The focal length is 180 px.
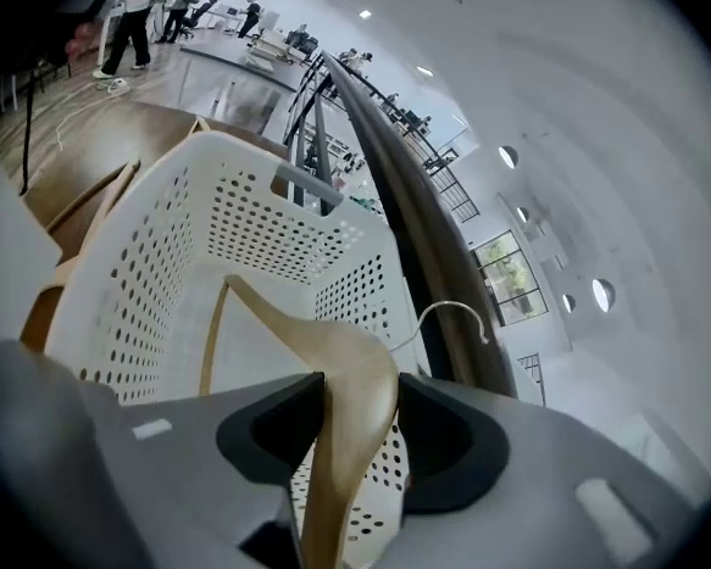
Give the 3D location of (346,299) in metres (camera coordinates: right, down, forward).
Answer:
(-0.014, 0.023, 0.292)

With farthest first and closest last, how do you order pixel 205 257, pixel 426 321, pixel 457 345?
1. pixel 205 257
2. pixel 426 321
3. pixel 457 345

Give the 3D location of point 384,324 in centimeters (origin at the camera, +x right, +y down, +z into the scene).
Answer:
(3.7, 5.2, 23.0)

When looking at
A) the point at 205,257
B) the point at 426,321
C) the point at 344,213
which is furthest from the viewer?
the point at 205,257

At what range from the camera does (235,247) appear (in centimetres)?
27.7

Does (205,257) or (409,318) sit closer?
(409,318)

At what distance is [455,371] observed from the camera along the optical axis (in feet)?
0.50

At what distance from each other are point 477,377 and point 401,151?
32.1cm

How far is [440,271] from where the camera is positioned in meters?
0.18

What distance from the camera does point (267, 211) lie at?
8.88 inches

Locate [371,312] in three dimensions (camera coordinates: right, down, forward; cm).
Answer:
(2.1, 3.8, 24.7)

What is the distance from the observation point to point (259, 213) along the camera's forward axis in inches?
8.90

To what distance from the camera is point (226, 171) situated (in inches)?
6.63

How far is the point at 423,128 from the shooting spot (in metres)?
3.88

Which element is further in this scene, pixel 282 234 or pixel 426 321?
pixel 282 234

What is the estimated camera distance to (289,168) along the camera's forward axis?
181 mm

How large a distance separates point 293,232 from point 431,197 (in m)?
0.20

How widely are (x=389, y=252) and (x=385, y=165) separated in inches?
5.79

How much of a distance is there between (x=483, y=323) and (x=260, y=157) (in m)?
0.29

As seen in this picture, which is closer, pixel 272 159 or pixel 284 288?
pixel 272 159

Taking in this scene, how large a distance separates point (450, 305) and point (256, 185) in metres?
0.26

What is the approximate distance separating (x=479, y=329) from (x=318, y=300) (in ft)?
0.92

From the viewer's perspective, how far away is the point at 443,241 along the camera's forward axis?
0.19 metres
